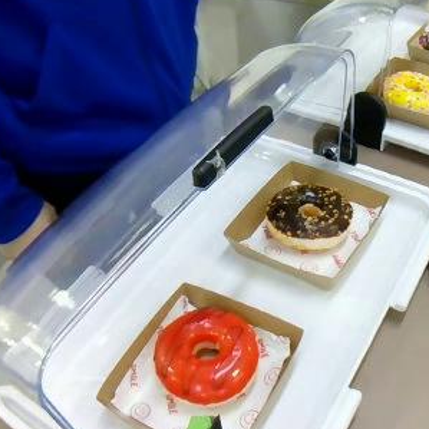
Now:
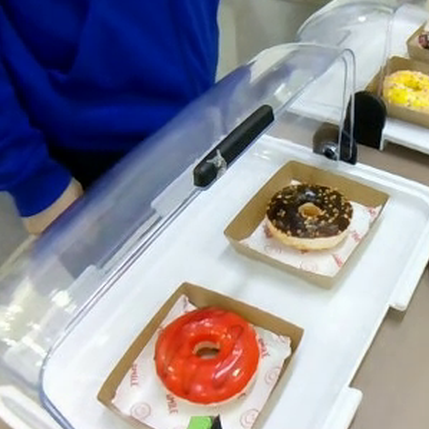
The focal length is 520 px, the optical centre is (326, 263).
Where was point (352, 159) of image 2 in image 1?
[352, 160]
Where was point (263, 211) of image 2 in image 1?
[263, 212]
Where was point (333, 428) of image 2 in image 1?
[333, 428]
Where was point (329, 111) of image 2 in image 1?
[329, 112]
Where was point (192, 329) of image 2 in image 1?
[192, 329]
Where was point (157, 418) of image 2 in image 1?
[156, 418]
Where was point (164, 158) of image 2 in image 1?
[163, 159]
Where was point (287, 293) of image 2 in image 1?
[287, 294]
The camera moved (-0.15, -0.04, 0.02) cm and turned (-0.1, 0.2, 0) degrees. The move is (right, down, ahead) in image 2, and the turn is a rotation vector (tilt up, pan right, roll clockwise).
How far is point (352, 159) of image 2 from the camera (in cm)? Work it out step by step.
Match in image 1: (352, 160)
Lens distortion: small
Without the rotation = (352, 160) rotated by (0.1, -0.2, 0) degrees = (350, 159)
Shift in x = 350 - 352 = -2 px, too small to triangulate
Estimated depth: about 62.0 cm
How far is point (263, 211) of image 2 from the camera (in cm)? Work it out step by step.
Match in image 1: (263, 212)
Lens distortion: small
Without the rotation = (263, 212) rotated by (0.1, -0.2, 0) degrees = (261, 211)
Shift in x = 261 - 263 = -2 px, too small to triangulate
Estimated depth: about 58.4 cm
